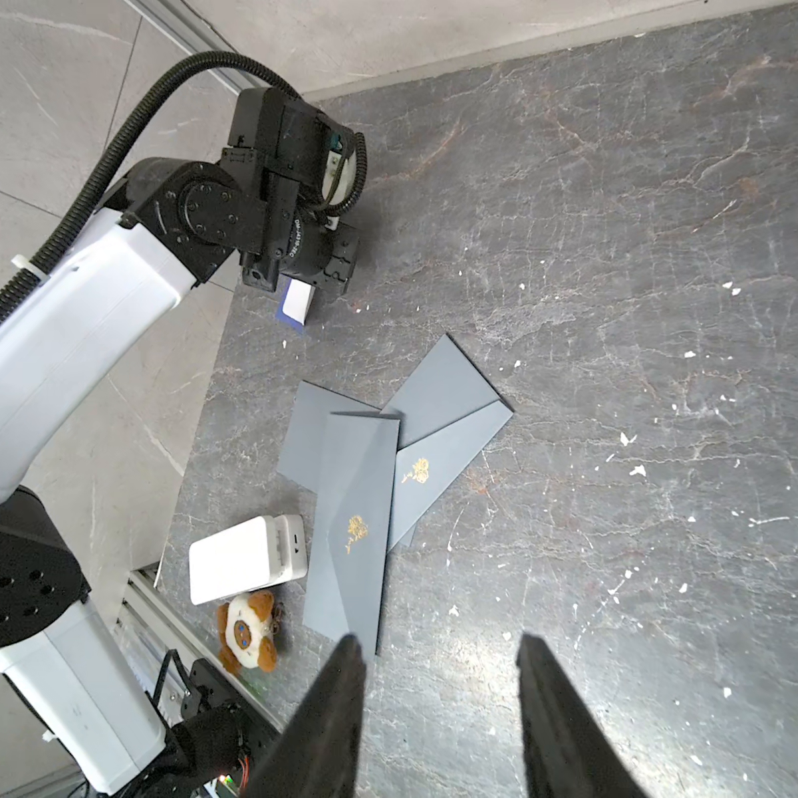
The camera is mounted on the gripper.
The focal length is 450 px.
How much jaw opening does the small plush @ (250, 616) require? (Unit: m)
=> approx. 0.067 meters
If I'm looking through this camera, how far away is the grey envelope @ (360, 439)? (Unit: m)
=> approx. 0.484 meters
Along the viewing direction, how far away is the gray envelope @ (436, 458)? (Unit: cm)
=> approx. 43.3 centimeters
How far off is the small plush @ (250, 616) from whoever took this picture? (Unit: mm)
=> approx. 485 millimeters
